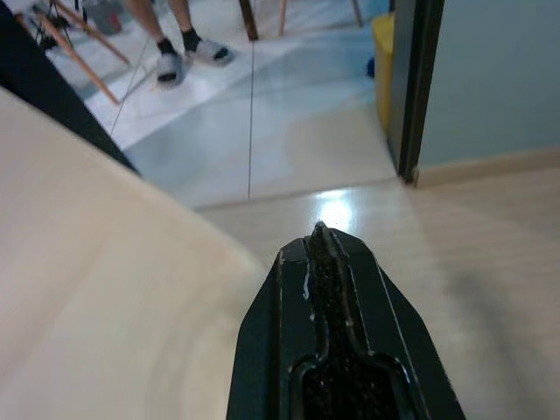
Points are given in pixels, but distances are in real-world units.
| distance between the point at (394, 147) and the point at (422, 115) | 18 centimetres |
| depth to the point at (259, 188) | 101 centimetres |
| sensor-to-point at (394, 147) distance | 96 centimetres |
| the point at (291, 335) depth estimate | 6 centimetres |
